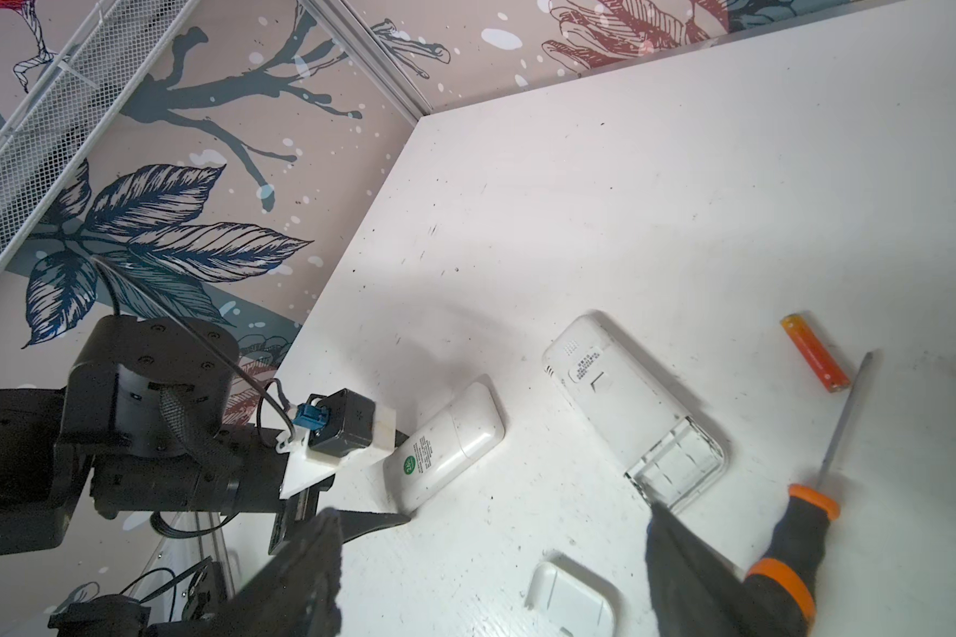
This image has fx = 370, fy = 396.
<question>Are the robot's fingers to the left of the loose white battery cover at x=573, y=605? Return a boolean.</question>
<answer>true</answer>
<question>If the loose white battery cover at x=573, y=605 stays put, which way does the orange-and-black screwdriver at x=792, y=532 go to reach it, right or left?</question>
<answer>left</answer>
